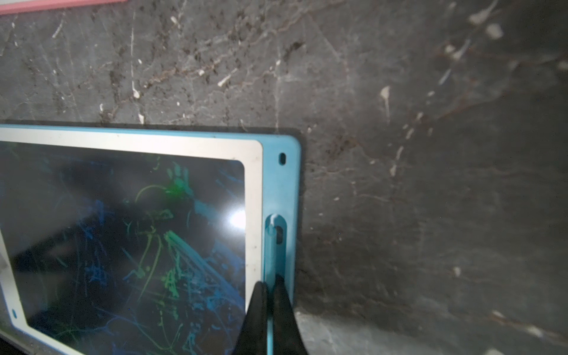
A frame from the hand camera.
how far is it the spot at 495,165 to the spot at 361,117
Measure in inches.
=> 1.8 inches
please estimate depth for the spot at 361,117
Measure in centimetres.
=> 7.6 centimetres
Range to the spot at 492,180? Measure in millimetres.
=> 68 millimetres
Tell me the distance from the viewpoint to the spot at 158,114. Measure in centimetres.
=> 10.3 centimetres
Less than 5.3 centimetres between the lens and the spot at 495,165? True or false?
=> False
